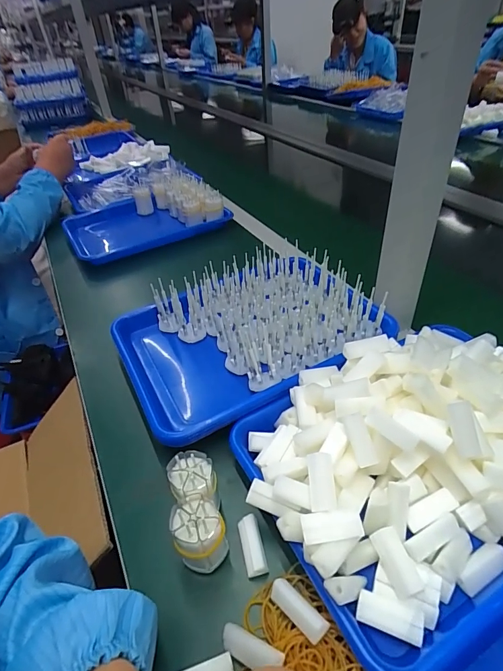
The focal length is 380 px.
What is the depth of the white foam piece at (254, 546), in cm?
33.4
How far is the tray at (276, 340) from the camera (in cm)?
51.4
